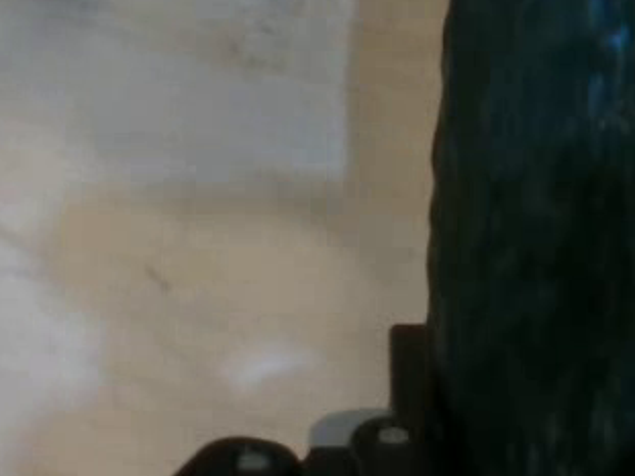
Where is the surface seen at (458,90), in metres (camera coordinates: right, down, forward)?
(0.017, -0.018, 0.147)

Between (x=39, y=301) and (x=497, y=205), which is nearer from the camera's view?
(x=497, y=205)

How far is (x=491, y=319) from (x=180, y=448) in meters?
0.117

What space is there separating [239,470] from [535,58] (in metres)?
0.056

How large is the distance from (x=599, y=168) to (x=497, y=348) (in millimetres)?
26

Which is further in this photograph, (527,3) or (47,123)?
(47,123)

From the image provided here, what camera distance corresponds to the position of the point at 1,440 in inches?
9.94

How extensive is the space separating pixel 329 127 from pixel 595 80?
0.117 meters

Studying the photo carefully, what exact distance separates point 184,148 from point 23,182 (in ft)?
0.111

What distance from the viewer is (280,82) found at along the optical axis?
0.250m

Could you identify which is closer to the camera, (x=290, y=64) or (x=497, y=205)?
(x=497, y=205)

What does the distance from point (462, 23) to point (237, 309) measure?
11.8 cm

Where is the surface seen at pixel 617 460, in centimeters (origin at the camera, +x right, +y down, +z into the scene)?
(3.6, 2.7, 15.3)

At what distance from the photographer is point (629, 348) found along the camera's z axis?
0.487 ft

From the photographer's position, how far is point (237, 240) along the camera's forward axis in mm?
251

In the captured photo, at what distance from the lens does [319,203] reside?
25.0cm

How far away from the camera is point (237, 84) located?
0.821 ft

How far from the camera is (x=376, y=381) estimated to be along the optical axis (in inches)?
9.82

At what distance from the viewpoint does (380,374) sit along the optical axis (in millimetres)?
249

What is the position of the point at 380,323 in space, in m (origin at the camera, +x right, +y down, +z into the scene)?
(0.013, 0.017, 0.250)

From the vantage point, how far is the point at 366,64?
0.249 metres
